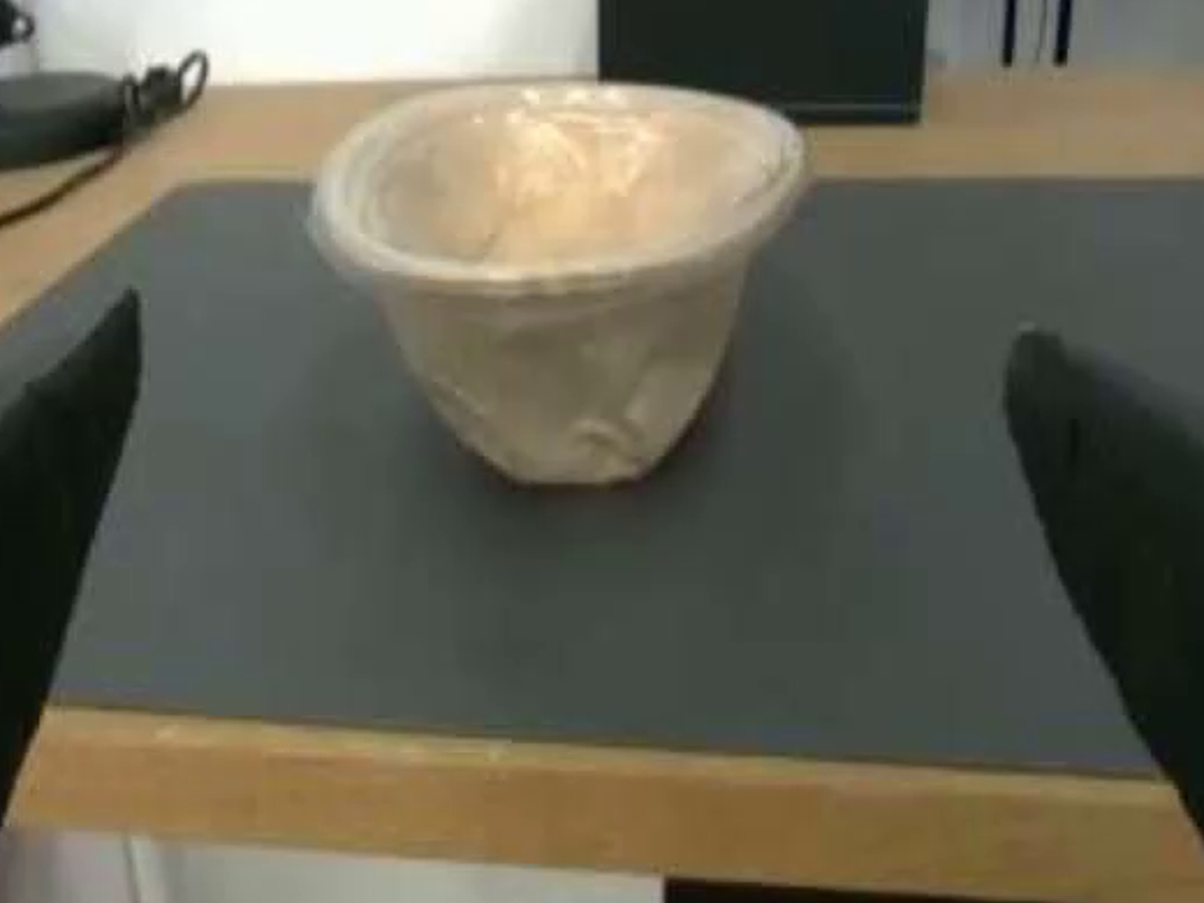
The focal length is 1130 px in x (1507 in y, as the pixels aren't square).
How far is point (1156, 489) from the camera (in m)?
0.101
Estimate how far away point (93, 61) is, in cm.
93.2
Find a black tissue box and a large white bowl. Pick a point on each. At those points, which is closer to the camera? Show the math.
Black tissue box: at (788, 12), depth: about 68.0 cm
Large white bowl: at (573, 313), depth: about 27.7 cm
Depths: 27.7 < 68.0
Answer: large white bowl
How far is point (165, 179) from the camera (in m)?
0.672
